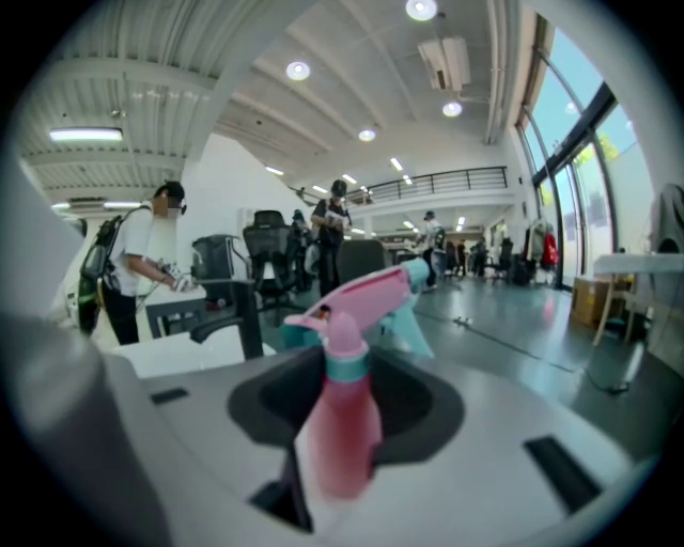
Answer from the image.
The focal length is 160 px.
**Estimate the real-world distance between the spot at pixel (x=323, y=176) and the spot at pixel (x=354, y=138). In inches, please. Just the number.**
97.7

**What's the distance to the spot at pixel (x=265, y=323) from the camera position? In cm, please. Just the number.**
155.1

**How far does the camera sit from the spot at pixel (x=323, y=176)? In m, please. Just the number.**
7.679

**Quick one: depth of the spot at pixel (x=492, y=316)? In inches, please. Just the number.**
57.5

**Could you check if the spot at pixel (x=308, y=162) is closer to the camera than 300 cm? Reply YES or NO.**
NO

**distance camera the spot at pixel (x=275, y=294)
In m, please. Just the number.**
1.638

